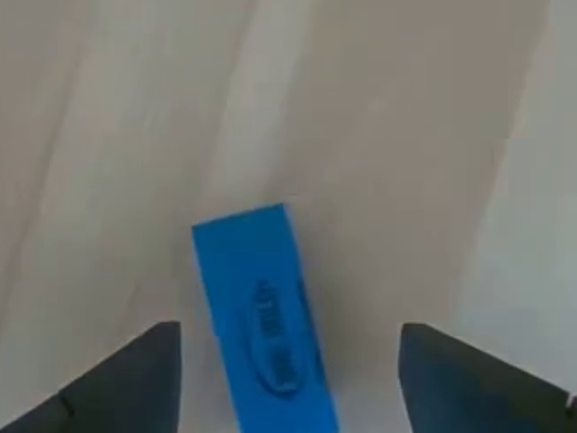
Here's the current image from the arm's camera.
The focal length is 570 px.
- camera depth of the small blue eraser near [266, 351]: 12 centimeters
